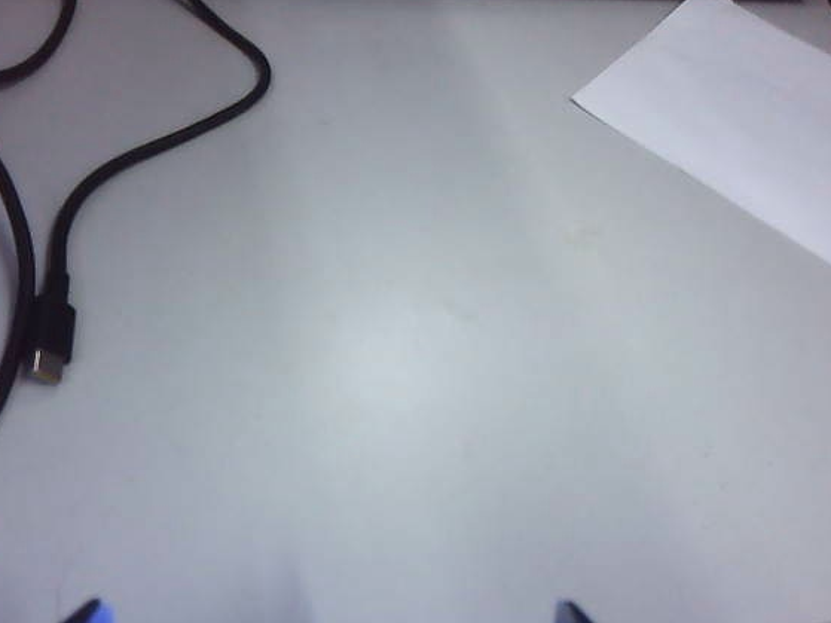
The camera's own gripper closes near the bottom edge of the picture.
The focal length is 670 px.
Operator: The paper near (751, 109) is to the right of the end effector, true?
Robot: Yes.
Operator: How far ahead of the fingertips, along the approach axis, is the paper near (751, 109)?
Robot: About 30.1 centimeters.
